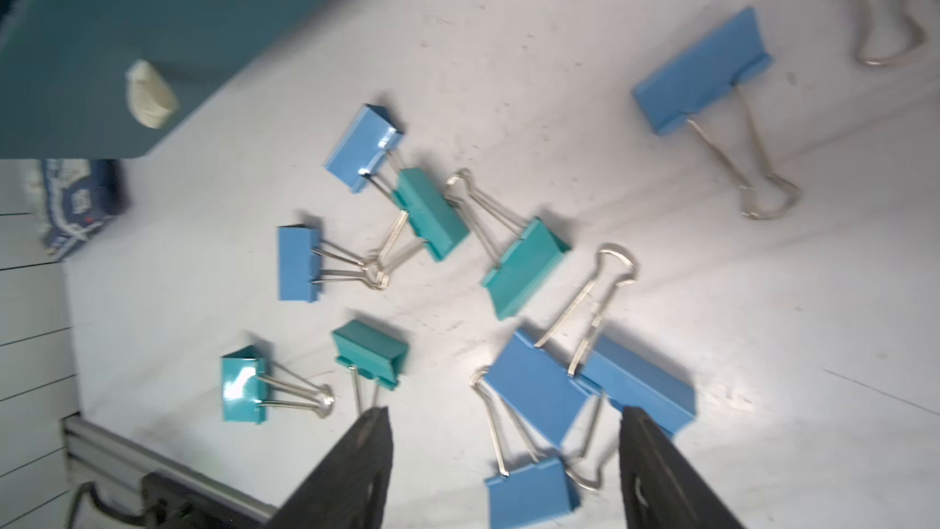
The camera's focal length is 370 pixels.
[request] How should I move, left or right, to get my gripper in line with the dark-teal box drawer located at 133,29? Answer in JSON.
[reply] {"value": "left"}
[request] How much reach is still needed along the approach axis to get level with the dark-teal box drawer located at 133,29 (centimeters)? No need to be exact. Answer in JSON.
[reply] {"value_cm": 9}
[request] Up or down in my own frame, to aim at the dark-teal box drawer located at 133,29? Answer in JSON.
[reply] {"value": "up"}
